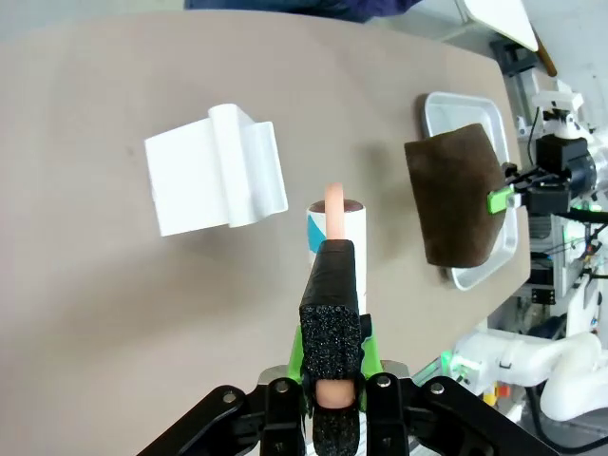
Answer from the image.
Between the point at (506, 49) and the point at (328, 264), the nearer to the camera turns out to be the point at (328, 264).
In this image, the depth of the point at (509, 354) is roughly 72 cm.
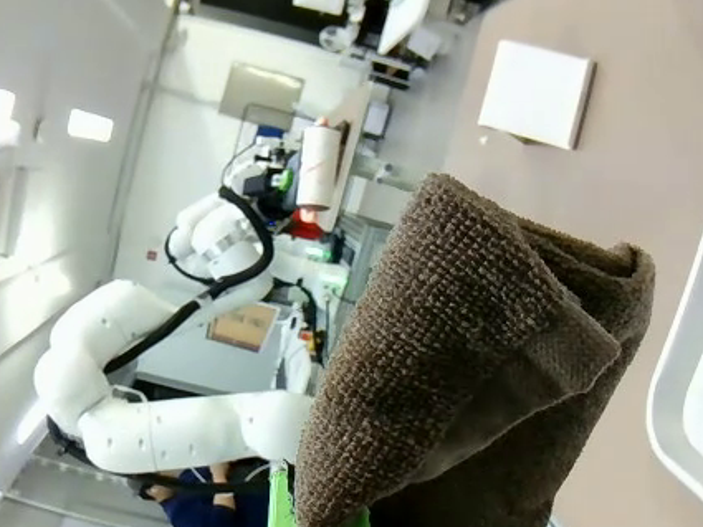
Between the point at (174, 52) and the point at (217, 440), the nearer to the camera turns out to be the point at (217, 440).
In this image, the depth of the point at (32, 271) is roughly 365 cm.
